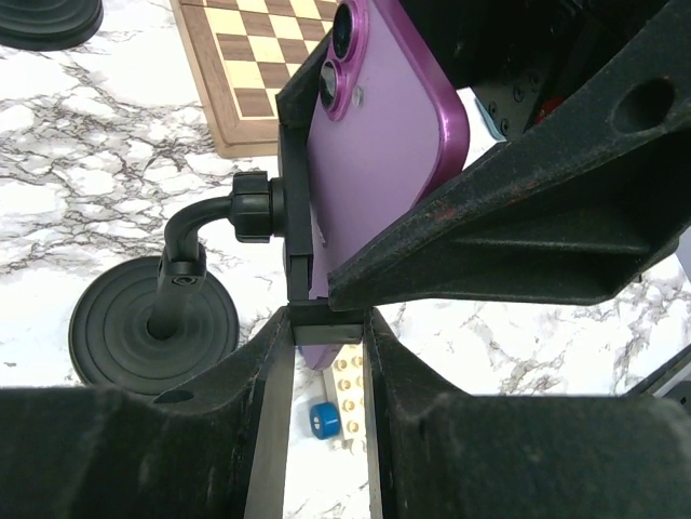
Distance of the low round-based stand at (113, 348) from the gripper fingertips? Roughly is fine. Tell me briefly.
=> approx 20 cm
Give the straight-line distance between the phone at (390, 130) and the tool tip. Roughly is fine. Answer in a sentence.
=> That's about 7 cm.
